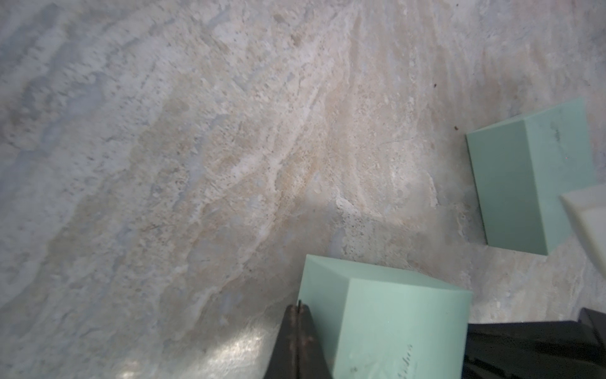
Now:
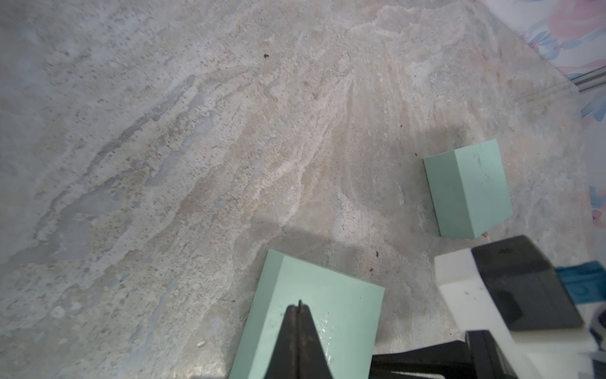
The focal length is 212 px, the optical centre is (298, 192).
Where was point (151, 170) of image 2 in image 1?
out of view
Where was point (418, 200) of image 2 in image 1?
[457, 196]
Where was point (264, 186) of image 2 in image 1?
[210, 200]
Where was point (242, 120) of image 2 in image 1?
[162, 88]
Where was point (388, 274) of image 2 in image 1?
hidden
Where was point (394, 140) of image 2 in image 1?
[424, 108]
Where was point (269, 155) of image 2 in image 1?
[216, 146]
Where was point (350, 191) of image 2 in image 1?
[356, 193]
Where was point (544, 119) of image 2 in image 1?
out of view
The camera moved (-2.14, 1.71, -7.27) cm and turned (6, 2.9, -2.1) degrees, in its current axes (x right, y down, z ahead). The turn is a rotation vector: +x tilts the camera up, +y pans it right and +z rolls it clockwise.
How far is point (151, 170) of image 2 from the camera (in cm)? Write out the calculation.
Match in image 1: out of view, so can't triangulate
Depth ≈ 14.4 cm
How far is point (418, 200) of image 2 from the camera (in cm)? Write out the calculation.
Match in image 1: (457, 196)
Lens distortion: small
Without the rotation = (457, 196) rotated by (-6, -2.9, 2.1) degrees = (441, 223)
Disparity in x = 441 - 418 = 23 px
Pixels from centre = 441 - 298 = 143 px
Depth = (focal length * move right - pixels from centre * move ahead) / disparity = (212 * (-2.14) - 143 * (-7.27)) / 23 = (-453.68 - (-1039.61)) / 23 = 585.93 / 23 = 25.5 cm
